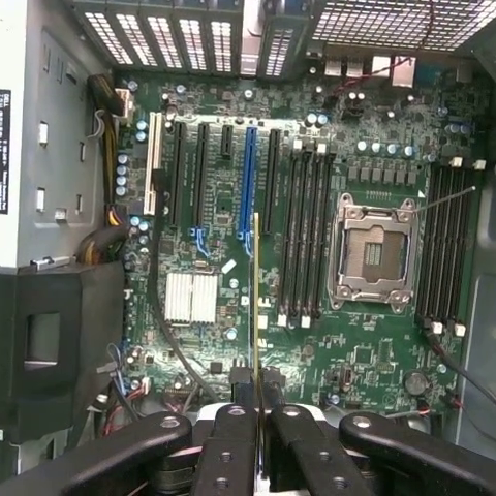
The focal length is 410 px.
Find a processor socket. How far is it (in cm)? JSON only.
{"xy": [374, 238], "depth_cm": 35.9}
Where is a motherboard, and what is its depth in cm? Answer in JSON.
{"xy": [360, 175], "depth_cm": 35.4}
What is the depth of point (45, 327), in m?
0.235
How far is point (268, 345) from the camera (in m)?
0.368
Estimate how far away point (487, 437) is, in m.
0.326
